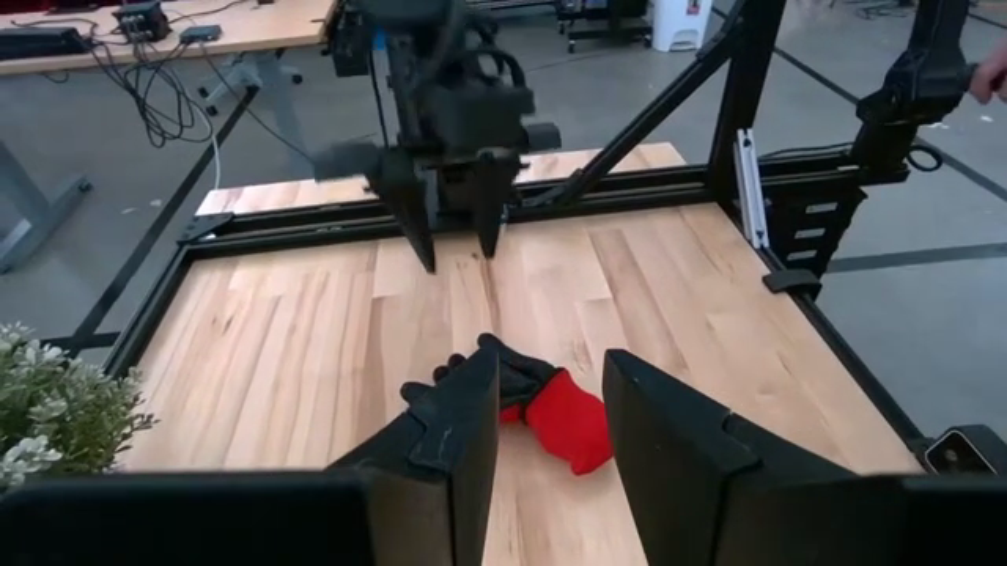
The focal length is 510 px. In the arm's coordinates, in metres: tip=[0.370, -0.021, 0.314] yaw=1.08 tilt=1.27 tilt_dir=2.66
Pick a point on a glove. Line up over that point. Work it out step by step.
Glove: at (543, 400)
Where the gripper would land: below the image
Offset right in the image ≈ 0.005 m
Offset up in the image ≈ 0.208 m
Image right, in the arm's axes = (cos(yaw), sin(yaw)) = (cos(1.08), sin(1.08)) = (0.471, 0.882)
Image up, in the arm's axes = (-sin(yaw), cos(yaw)) = (-0.882, 0.471)
Move = offset right × image right + offset up × image up = 0.005 × (0.471, 0.882) + 0.208 × (-0.882, 0.471) = (-0.181, 0.102) m
New position = tip + move = (0.370, -0.021) + (-0.181, 0.102) = (0.189, 0.081) m
Length of the move = √((-0.181)² + 0.102²) = 0.208 m
Already lined up (within 0.02 m)? 0.208 ≥ 0.02, so no
